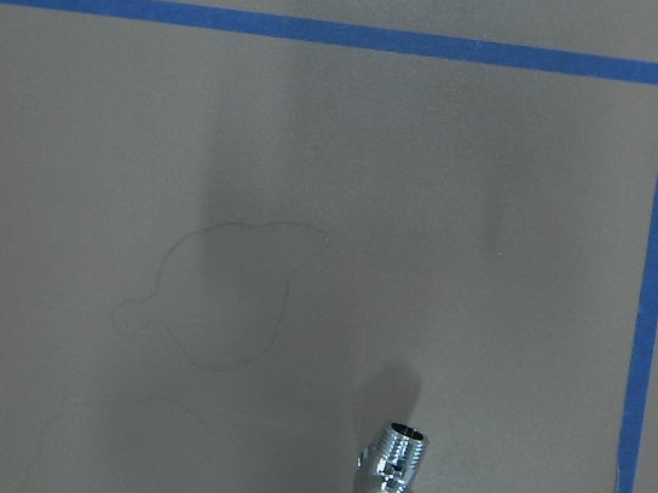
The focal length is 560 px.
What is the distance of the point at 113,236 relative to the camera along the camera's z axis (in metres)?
0.269

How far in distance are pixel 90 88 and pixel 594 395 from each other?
278 millimetres

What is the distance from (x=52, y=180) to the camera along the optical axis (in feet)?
0.882

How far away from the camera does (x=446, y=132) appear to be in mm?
258

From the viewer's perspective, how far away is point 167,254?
0.268 meters

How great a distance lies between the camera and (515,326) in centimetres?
26.0

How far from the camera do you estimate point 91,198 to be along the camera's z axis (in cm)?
26.8

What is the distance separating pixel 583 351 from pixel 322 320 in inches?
4.89

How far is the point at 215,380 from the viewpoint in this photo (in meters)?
0.270

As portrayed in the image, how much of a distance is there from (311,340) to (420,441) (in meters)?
0.069

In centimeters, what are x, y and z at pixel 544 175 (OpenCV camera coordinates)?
(10.1, -3.3, 25.6)

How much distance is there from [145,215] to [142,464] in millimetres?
120

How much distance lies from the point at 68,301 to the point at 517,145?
224 millimetres

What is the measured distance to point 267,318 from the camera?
0.875ft

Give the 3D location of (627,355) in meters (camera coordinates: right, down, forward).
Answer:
(0.141, 0.052, 0.258)

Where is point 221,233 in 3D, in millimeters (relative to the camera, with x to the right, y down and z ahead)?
(-50, -6, 266)

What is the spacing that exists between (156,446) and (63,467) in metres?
0.047

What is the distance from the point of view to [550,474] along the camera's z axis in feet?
0.863

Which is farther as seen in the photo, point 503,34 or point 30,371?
point 30,371
